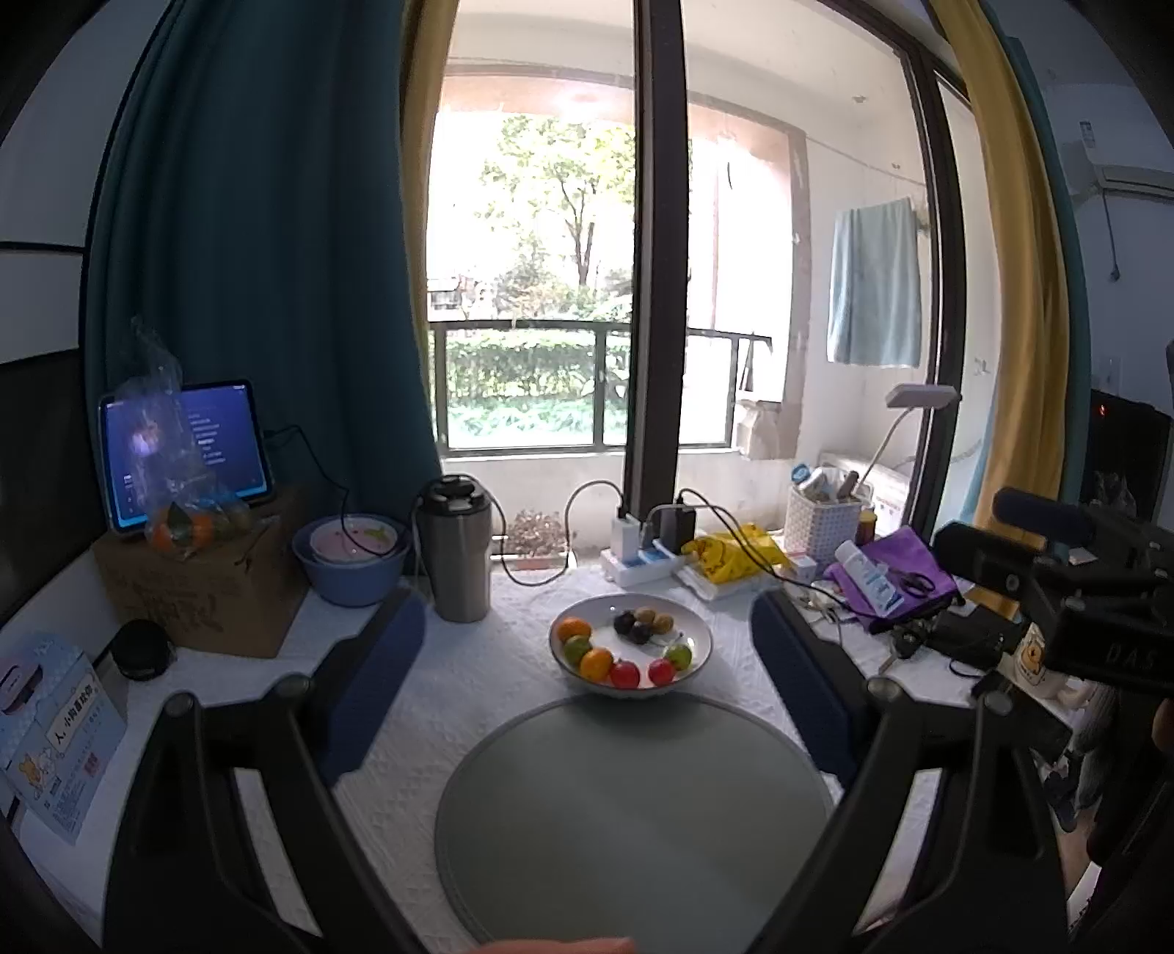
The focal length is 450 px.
1. From this photo, how wide is the steel tumbler? I need it in m. Leave out the unit.
0.077
2. What depth would a depth sensor at the camera report for the blue basin? I need it in m. Leave out the unit.
0.471
3. The round grey-green mat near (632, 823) or the shallow white bowl, farther from camera?
shallow white bowl
